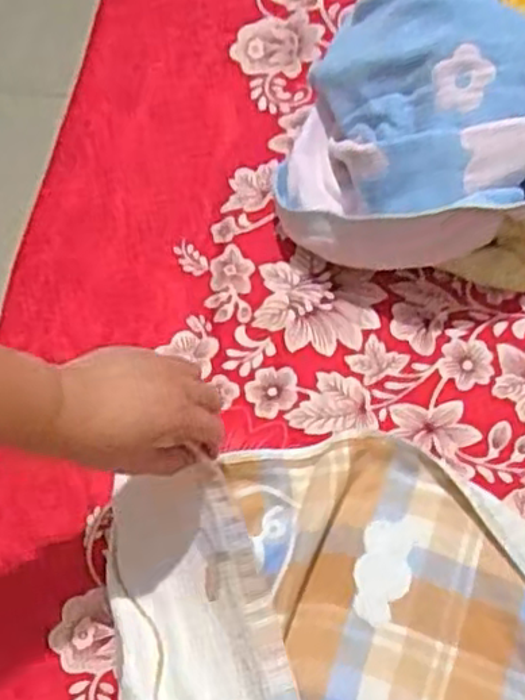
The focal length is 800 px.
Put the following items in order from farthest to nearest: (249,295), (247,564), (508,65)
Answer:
1. (249,295)
2. (508,65)
3. (247,564)

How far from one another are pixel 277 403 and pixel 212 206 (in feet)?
0.663

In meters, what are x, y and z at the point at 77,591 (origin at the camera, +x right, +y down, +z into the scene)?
(-0.146, 0.191, 0.630)

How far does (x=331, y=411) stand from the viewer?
2.201 feet

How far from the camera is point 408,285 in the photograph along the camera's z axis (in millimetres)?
711

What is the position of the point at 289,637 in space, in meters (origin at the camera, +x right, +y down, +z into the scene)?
(0.019, 0.215, 0.580)

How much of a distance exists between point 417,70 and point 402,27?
0.043 metres

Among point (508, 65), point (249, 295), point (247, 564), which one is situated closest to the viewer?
point (247, 564)

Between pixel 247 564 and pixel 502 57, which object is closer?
pixel 247 564

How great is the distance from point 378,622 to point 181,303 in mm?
331

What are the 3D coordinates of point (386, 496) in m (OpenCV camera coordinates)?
(0.098, 0.115, 0.618)

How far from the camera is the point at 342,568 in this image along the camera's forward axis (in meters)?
0.601

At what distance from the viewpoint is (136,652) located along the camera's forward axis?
56.9 cm

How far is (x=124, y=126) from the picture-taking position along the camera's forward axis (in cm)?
82.5

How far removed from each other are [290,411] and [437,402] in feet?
0.404

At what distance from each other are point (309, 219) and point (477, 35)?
181 millimetres

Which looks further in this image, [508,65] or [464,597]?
[508,65]

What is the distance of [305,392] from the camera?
680mm

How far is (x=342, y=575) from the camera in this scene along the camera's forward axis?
598 millimetres

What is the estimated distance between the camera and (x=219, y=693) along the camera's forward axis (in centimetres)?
55.8

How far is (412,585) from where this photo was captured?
58.4cm

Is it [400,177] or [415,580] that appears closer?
[415,580]

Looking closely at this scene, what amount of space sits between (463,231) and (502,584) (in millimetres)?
270
